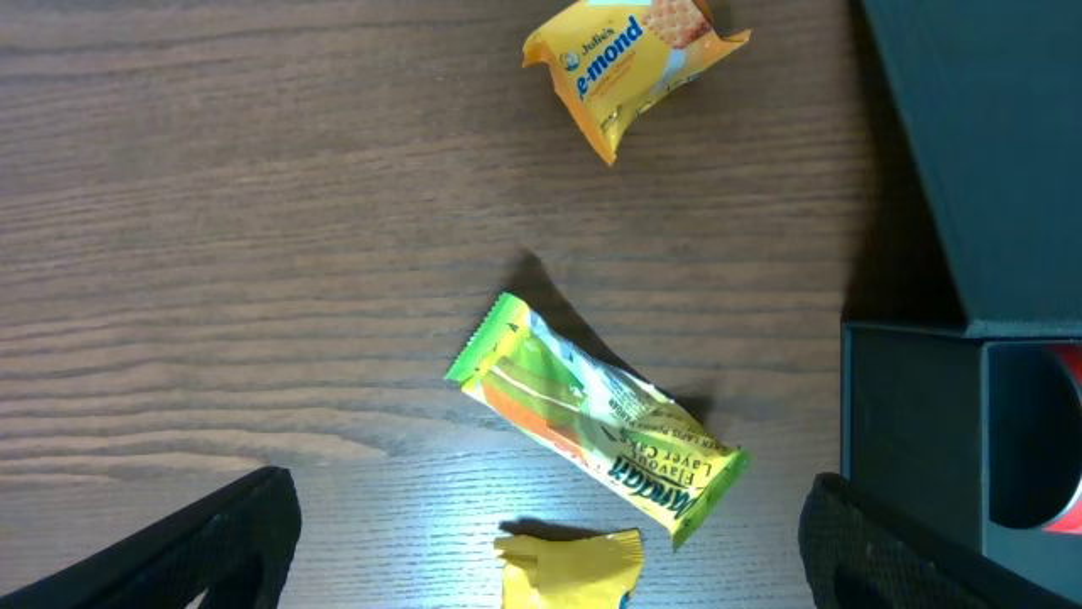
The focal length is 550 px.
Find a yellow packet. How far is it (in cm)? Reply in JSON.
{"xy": [562, 574], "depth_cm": 22.8}
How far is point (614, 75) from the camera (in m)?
0.214
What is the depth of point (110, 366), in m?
0.261
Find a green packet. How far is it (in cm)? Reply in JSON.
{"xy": [599, 415], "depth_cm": 22.6}
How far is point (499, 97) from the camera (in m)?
0.244
